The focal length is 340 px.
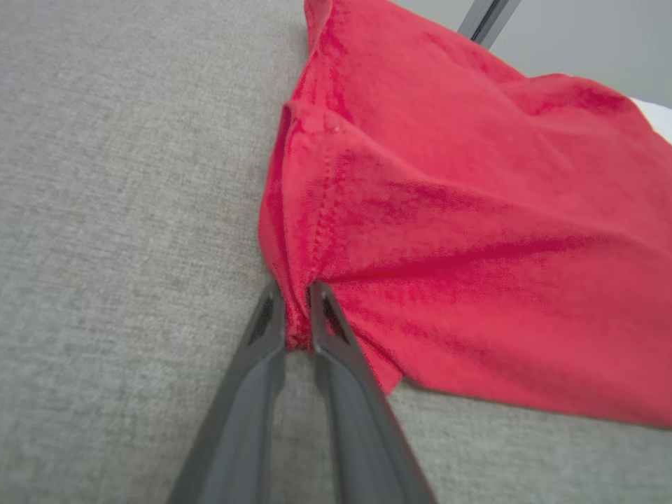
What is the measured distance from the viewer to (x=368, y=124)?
0.153m

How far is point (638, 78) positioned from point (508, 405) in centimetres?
83.1

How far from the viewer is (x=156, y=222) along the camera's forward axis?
0.332 ft

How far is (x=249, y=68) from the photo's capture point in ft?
0.545

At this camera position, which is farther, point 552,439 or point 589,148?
point 589,148

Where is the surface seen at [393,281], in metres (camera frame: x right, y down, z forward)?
(0.019, 0.009, 0.113)

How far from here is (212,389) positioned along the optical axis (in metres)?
0.082

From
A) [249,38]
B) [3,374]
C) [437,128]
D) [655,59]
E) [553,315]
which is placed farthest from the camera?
[655,59]

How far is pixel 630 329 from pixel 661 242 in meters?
0.068

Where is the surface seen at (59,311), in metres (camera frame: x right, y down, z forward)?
(-0.070, 0.015, 0.079)

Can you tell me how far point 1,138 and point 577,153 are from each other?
0.255m

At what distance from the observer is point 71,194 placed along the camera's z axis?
0.097 meters

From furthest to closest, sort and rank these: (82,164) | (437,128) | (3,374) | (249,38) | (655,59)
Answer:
(655,59), (249,38), (437,128), (82,164), (3,374)

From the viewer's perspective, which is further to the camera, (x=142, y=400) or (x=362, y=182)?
(x=362, y=182)

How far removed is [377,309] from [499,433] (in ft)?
0.166

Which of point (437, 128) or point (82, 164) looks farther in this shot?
point (437, 128)

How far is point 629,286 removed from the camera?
0.450ft

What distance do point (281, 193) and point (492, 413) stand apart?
0.094 m

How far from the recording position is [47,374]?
0.234 ft

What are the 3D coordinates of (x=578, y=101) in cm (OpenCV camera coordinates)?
(16.6, -10.3, 24.6)

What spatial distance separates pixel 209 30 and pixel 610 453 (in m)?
0.251

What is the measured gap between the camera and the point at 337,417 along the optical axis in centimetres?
6.4

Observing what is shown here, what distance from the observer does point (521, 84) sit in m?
0.244
